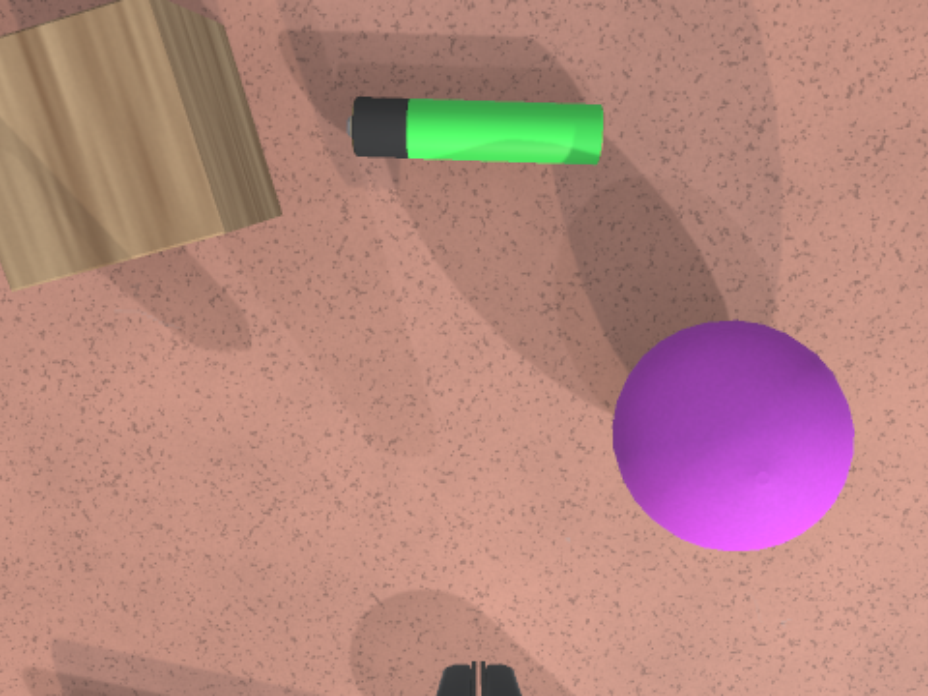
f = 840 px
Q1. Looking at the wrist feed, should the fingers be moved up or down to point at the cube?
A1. Up, as the camera sees it.

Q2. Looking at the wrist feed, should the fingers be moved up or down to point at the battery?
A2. Up, as the camera sees it.

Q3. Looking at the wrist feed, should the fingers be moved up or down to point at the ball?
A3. Up, as the camera sees it.

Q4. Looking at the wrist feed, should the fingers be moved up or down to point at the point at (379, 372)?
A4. Up, as the camera sees it.

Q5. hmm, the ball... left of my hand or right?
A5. Right, that's it.

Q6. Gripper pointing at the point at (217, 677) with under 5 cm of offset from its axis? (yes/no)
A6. no

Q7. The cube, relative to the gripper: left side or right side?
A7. Left!

